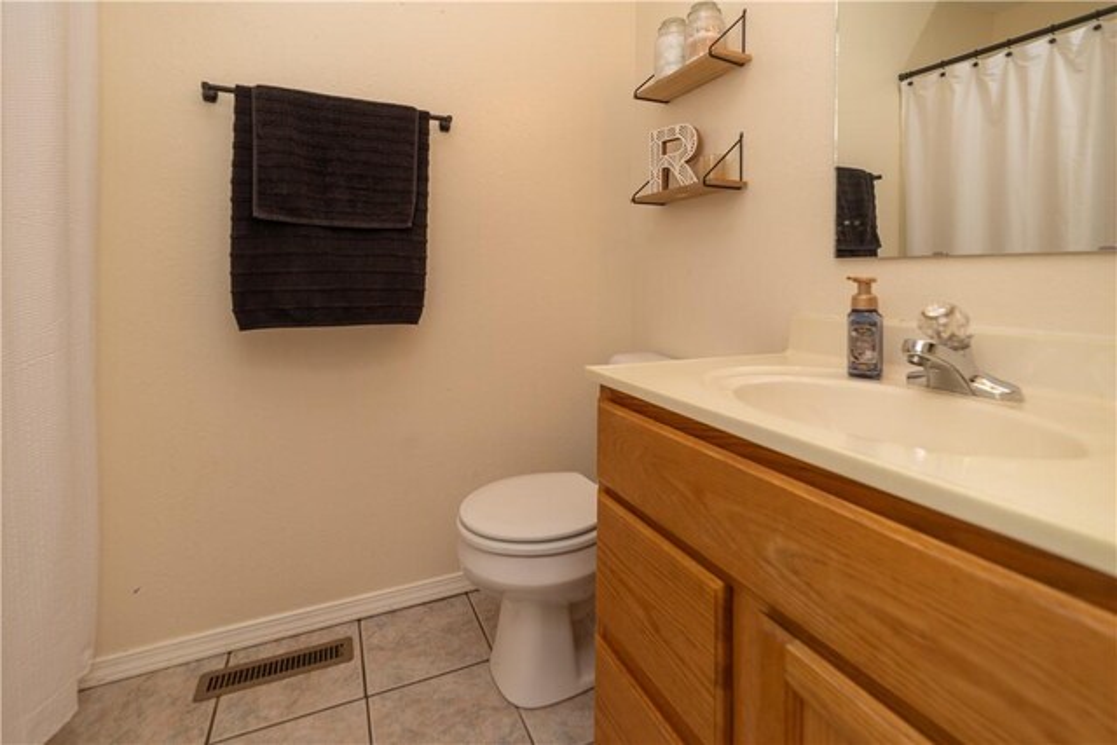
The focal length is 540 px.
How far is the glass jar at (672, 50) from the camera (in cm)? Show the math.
Endpoints: (670, 17), (668, 75)
Real size ~ 14.6 cm
Size in pixels = sqrt((670 - 668)**2 + (75 - 17)**2) = 58 px
Distance = focal length * real size / size in pixels = 540 * 14.6 / 58 = 135.9 cm
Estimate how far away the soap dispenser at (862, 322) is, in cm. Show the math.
Endpoints: (865, 276), (865, 379)
Real size ~ 17.1 cm
Size in pixels = 379 - 276 = 103 px
Distance = focal length * real size / size in pixels = 540 * 17.1 / 103 = 89.7 cm
